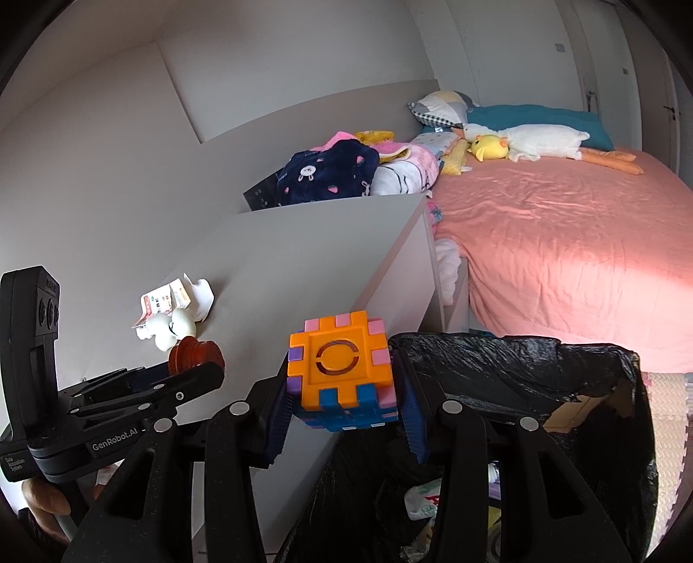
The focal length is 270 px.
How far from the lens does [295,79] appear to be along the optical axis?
2.248 feet

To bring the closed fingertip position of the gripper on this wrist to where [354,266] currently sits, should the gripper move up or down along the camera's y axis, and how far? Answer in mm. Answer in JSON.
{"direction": "up", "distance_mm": 63}

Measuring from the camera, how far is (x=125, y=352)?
325mm

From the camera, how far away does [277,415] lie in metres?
0.08

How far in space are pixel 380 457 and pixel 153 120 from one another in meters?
0.78

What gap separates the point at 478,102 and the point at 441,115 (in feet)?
3.79

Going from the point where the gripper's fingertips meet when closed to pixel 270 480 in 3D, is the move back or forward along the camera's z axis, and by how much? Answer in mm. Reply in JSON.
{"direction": "forward", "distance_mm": 38}

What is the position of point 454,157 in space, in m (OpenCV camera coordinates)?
(0.526, -0.659, 1.111)

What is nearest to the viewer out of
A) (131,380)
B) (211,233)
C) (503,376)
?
(131,380)

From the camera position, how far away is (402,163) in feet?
2.55

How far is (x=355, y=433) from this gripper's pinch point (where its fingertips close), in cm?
16.3

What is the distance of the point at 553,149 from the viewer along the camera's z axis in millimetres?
907

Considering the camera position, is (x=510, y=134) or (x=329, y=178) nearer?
(x=329, y=178)

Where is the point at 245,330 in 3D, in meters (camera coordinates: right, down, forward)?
(-0.106, 0.040, 0.262)

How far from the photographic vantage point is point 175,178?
0.48 m

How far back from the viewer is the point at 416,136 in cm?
152.0

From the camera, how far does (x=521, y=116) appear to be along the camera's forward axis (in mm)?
1080

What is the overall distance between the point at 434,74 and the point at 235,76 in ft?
7.79

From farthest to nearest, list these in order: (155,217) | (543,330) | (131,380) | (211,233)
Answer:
(543,330) → (211,233) → (155,217) → (131,380)

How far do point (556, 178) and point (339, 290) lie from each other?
1.15m

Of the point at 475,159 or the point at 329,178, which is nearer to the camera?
the point at 329,178

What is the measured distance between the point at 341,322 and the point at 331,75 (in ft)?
3.77

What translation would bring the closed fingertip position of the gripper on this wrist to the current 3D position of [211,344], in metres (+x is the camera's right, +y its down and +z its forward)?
(-0.096, 0.001, 0.038)

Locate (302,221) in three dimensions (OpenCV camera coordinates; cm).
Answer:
(-7.3, -11.7, 42.6)

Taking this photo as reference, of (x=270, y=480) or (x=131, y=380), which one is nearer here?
(x=131, y=380)

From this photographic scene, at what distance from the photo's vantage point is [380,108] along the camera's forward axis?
1.14 m

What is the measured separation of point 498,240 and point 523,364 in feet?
1.77
